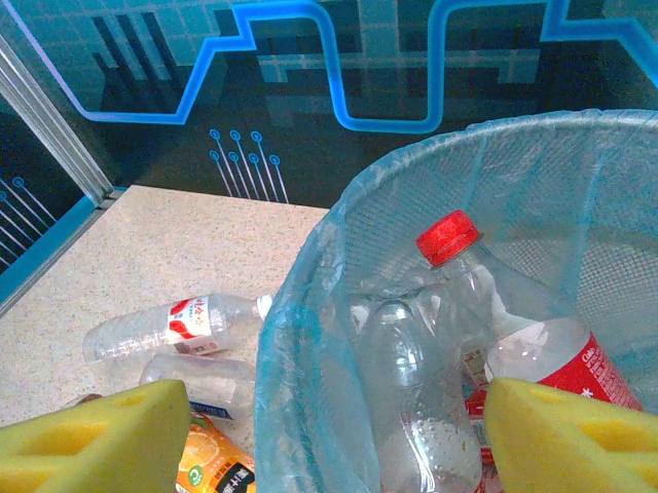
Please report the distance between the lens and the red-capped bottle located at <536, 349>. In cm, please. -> 18.7
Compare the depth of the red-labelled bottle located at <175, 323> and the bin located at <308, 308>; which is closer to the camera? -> bin
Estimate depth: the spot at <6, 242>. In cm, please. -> 68.5
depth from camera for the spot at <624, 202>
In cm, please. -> 23.7
